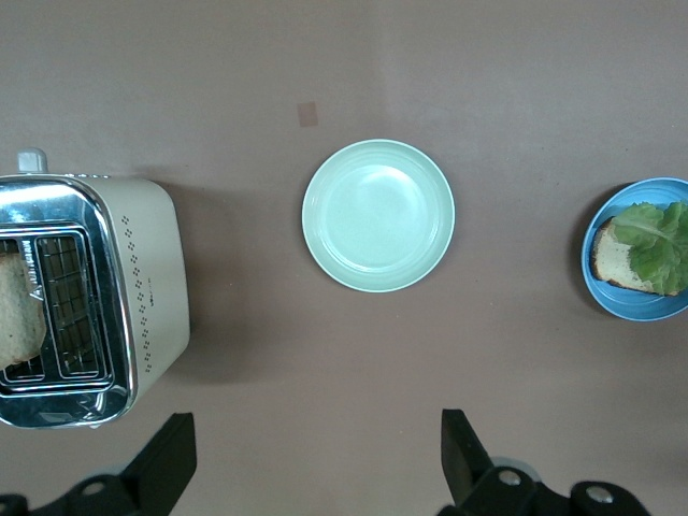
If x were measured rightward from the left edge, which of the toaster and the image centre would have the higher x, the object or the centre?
the centre
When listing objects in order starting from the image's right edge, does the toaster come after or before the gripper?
after
